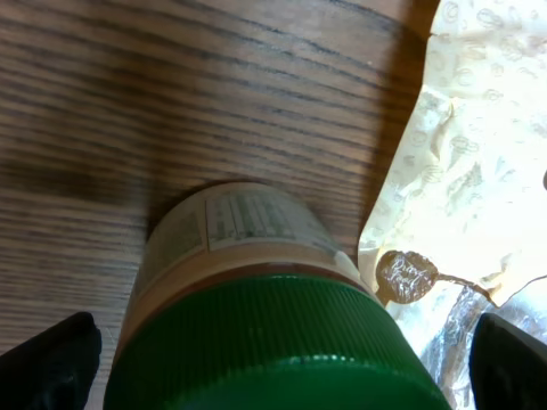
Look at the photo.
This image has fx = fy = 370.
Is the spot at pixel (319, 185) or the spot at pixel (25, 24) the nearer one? the spot at pixel (25, 24)
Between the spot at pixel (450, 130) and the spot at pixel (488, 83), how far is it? 17 millimetres
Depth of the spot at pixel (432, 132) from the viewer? 119 millimetres
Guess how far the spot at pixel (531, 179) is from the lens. 122 millimetres
